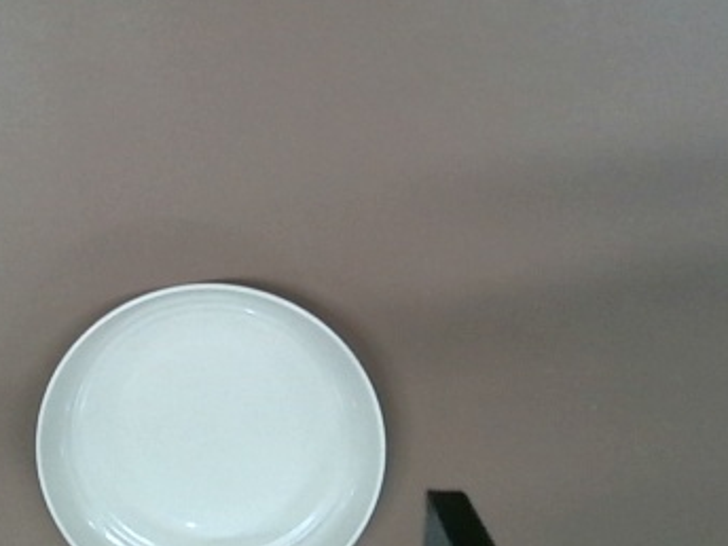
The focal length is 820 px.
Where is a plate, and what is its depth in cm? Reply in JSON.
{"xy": [210, 445], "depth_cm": 47.9}
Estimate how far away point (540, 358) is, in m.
0.472
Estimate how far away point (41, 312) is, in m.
0.475
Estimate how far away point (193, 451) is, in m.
0.480
